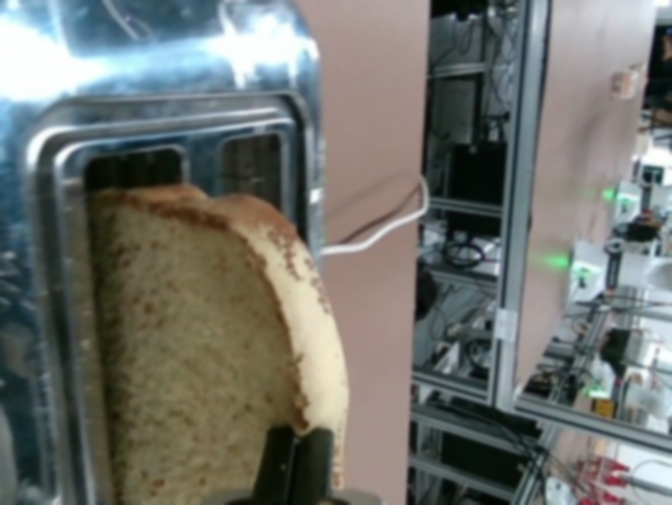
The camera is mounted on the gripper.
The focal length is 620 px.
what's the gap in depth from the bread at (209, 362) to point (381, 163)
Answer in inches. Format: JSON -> {"value_in": 21.1}
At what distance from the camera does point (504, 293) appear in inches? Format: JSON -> {"value_in": 59.0}
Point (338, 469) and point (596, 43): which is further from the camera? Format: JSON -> {"value": "point (596, 43)"}
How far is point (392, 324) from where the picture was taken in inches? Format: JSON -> {"value_in": 31.5}
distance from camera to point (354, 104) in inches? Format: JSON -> {"value_in": 24.7}
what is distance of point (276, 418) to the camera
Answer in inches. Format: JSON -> {"value_in": 6.3}
